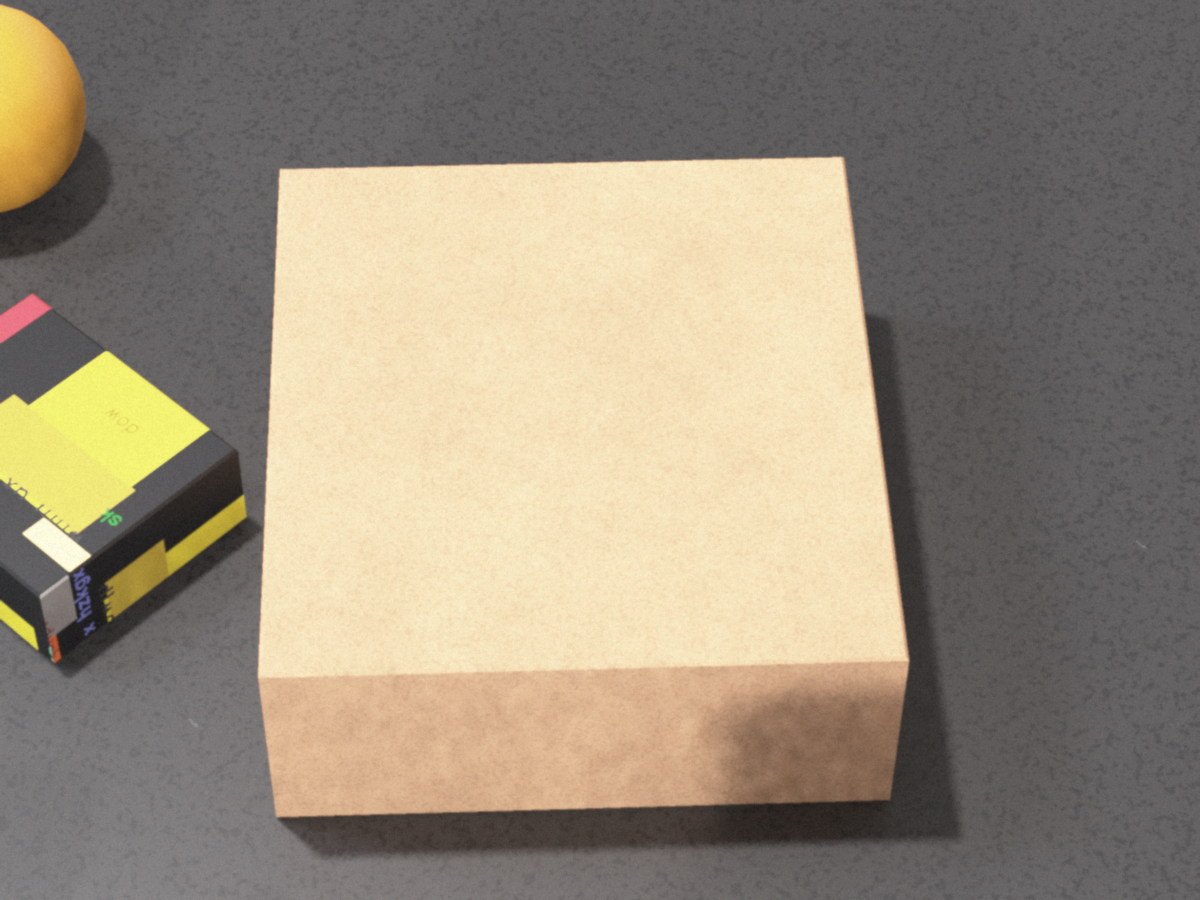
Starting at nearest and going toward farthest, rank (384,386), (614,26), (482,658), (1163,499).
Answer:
(482,658) → (384,386) → (1163,499) → (614,26)

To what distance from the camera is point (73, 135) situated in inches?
34.93

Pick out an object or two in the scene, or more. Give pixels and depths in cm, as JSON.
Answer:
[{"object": "box", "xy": [575, 492], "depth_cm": 75.9}]

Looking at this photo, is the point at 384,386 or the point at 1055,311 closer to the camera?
the point at 384,386

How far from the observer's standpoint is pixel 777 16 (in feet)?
3.17

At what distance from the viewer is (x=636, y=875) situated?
75.7cm

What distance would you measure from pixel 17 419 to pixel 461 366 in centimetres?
12.3

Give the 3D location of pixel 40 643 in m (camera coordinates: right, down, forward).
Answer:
(-0.145, 0.050, 0.796)

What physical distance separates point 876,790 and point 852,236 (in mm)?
151

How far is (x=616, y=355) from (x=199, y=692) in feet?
0.46

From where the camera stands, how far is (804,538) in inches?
29.54

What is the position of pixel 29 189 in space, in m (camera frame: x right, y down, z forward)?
(-0.165, -0.075, 0.884)

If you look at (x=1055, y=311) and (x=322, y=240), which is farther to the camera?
(x=1055, y=311)

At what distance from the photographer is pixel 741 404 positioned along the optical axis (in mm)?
779

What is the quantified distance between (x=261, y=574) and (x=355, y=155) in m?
0.16

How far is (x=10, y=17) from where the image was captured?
2.892 ft

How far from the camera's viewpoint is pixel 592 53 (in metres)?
0.95

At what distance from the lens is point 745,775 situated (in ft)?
2.50
